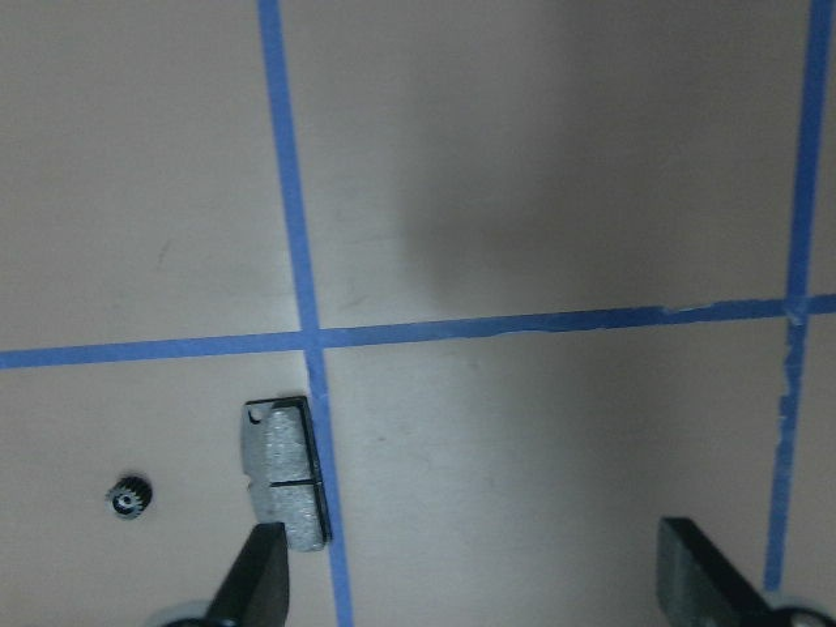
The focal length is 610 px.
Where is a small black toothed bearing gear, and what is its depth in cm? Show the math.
Location: (128, 497)
Opposite edges: (114, 511), (146, 482)
Span in pixels = √((146 - 114)² + (511 - 482)²) = 43 px
Physical span ≈ 2.3 cm
Depth = focal length × physical span / span in pixels = 610 × 2.3 / 43 = 32.6 cm
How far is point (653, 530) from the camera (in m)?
0.33
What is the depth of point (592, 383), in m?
0.31
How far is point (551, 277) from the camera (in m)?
0.30
